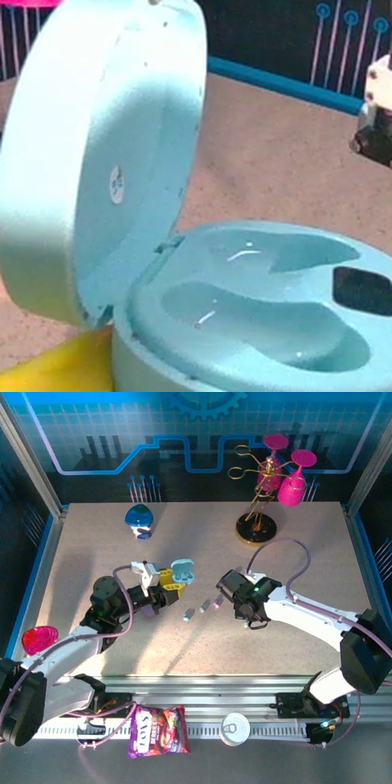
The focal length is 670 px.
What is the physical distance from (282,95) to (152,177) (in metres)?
0.689

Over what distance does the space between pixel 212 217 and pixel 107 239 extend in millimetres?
468

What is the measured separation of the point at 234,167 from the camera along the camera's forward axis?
62.5 cm

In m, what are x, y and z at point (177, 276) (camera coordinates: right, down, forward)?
(-0.002, 0.010, 0.085)

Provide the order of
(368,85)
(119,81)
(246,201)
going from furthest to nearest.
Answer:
(246,201) > (368,85) > (119,81)

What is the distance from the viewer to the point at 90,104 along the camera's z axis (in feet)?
0.206

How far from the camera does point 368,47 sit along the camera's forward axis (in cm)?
76.3

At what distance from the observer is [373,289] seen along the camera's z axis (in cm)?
8.8

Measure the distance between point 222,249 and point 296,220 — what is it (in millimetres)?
469

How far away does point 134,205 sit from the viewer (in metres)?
0.099

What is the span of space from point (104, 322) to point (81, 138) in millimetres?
29

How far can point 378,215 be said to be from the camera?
56.9cm

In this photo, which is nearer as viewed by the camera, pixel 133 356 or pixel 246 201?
pixel 133 356

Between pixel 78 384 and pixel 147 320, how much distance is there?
0.015 meters

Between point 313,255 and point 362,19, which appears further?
point 362,19

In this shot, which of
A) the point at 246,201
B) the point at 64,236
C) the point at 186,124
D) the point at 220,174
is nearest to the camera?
the point at 64,236

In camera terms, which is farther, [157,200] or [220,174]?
[220,174]

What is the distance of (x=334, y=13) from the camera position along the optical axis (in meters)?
0.769

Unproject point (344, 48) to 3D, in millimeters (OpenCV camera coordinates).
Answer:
(179, -177, 783)

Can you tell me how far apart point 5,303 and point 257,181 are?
9.69 inches

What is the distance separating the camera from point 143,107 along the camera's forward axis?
98 mm

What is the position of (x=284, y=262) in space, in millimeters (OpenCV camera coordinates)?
(13, 10, 98)

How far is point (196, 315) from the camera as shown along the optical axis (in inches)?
3.16
